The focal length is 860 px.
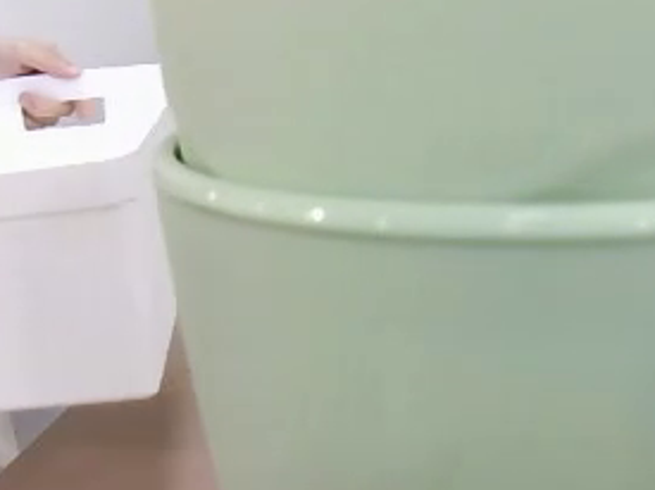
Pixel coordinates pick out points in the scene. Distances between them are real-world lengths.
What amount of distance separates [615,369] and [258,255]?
30 mm

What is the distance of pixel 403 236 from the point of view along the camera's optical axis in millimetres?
63

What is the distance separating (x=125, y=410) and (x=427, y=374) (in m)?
0.70

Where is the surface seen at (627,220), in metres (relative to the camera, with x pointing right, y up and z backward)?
(0.022, 0.002, -0.060)

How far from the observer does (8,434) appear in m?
2.12

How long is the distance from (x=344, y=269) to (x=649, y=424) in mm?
28

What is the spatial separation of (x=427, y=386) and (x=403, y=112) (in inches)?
0.86

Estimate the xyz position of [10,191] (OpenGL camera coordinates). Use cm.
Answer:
(-15.3, 2.7, -39.8)

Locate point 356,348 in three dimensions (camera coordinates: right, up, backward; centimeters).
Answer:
(0.2, -0.8, -6.9)

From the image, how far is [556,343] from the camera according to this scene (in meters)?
0.06

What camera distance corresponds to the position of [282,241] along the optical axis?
0.222ft

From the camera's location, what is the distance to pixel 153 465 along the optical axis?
2.148ft

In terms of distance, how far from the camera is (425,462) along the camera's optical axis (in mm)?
71

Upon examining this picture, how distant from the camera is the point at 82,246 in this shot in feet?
1.40

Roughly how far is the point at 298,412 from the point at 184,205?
21 mm

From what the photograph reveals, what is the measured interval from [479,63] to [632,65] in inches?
0.43

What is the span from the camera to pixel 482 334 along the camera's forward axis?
0.07m

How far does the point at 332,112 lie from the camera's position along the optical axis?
6.4cm
